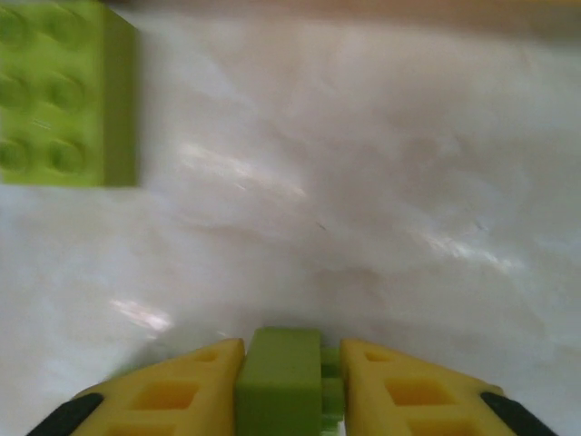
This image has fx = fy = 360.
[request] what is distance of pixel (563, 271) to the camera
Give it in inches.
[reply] Around 3.8 in.
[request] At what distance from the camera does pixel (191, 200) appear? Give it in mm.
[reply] Pixel (191, 200) sits about 110 mm away.
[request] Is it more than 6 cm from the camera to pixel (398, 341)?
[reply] yes
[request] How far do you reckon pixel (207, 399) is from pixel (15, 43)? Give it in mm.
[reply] Close to 101 mm.
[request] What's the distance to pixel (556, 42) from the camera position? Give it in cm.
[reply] 9.0 cm.
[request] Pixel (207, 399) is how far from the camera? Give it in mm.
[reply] Estimated at 62 mm.
